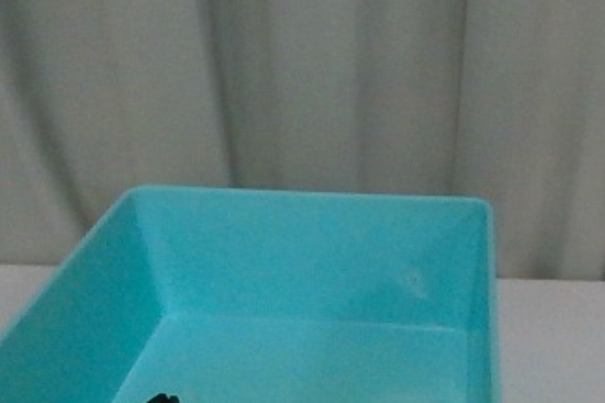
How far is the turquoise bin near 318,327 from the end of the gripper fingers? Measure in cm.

Straight-line range from the fingertips to the turquoise bin near 318,327: 43.6 cm.

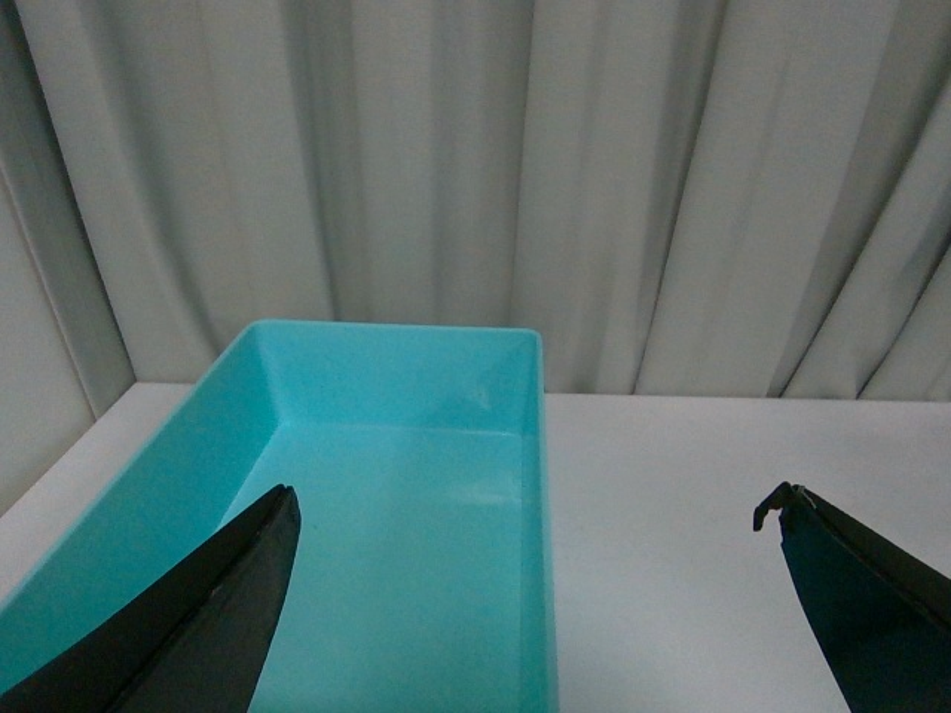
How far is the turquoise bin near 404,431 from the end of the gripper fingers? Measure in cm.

Straight-line range from the fingertips to the turquoise bin near 404,431: 43.6 cm.

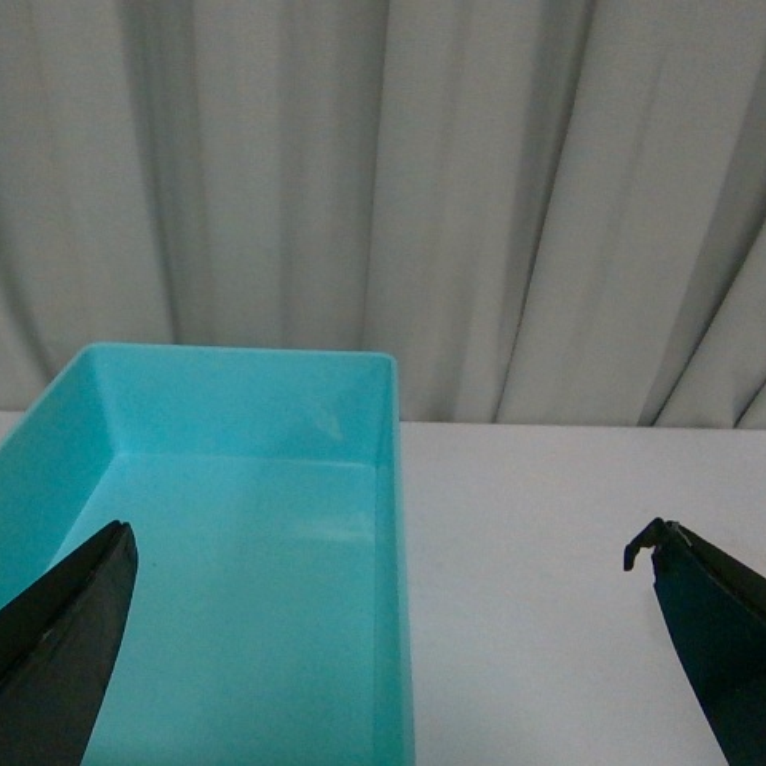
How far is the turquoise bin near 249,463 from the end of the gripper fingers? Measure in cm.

Straight-line range from the fingertips to the turquoise bin near 249,463: 43.7 cm.

